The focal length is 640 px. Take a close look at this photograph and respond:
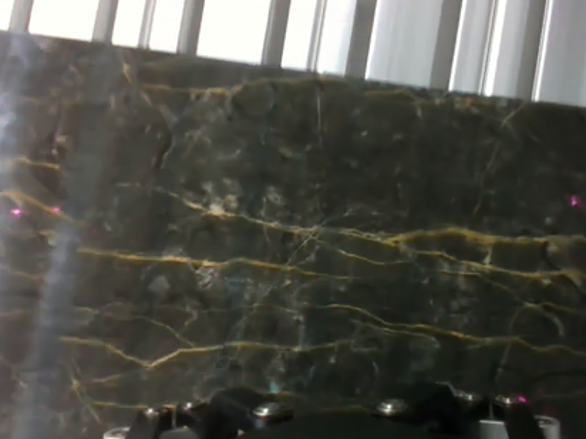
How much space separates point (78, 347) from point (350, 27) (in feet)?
0.626

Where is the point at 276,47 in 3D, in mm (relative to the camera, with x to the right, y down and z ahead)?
(-7, -80, 299)

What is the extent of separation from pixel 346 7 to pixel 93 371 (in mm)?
202

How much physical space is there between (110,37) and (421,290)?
184 mm

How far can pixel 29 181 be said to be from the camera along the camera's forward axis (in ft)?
0.995

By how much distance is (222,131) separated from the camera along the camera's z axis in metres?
0.297

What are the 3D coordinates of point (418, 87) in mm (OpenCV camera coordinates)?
(58, -61, 291)

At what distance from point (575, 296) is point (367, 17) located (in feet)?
0.519

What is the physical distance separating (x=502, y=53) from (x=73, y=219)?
21.1cm

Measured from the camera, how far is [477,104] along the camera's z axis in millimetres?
288

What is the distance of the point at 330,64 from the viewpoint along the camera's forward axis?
29.6cm

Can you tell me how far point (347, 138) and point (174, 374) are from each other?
13.2 centimetres

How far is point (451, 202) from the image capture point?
287 millimetres

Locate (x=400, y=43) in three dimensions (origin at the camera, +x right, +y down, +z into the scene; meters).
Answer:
(0.050, -0.082, 0.294)

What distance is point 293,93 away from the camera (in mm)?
296

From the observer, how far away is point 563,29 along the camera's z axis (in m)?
0.289

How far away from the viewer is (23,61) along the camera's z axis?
0.306 m

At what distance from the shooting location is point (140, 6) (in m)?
0.304
